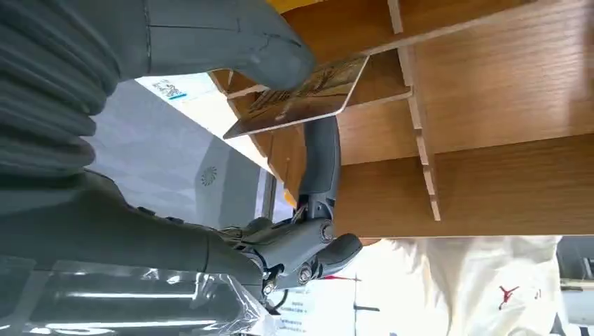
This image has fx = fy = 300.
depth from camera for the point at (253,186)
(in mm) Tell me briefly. The camera is separated from the point at (253,186) by 1228mm.
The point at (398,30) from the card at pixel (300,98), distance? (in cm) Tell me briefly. As the crow flies, the point at (398,30) to the card at pixel (300,98) is 5cm.
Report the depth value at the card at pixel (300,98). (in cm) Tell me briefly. Relative to the camera, the card at pixel (300,98) sits at a depth of 12cm.
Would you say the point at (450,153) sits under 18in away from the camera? yes
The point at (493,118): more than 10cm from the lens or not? yes
